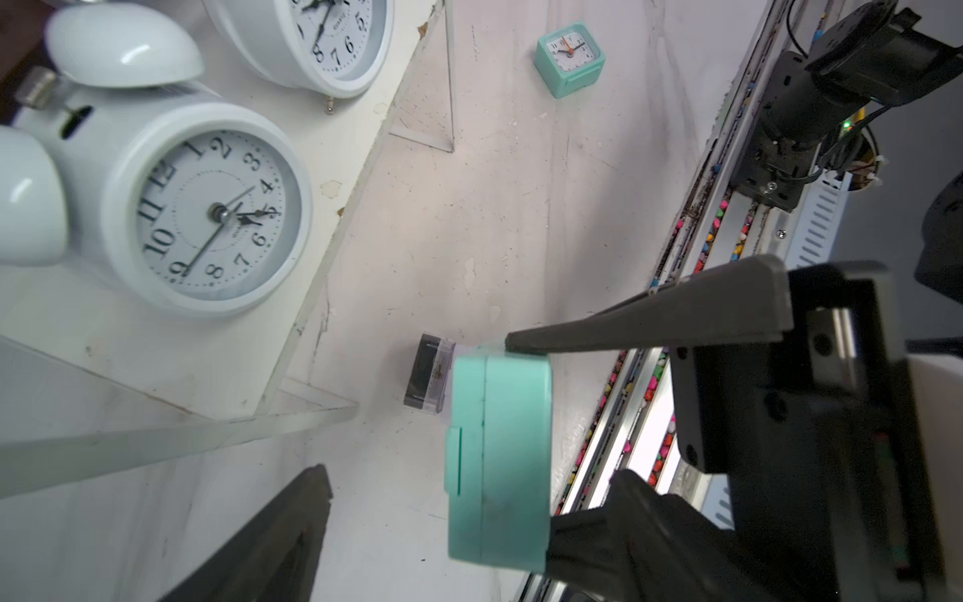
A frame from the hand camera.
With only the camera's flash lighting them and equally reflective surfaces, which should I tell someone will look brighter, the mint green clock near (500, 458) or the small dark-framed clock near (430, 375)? the mint green clock
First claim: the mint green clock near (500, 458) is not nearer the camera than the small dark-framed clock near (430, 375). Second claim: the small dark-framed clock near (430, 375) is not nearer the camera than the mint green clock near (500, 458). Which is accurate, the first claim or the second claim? the second claim
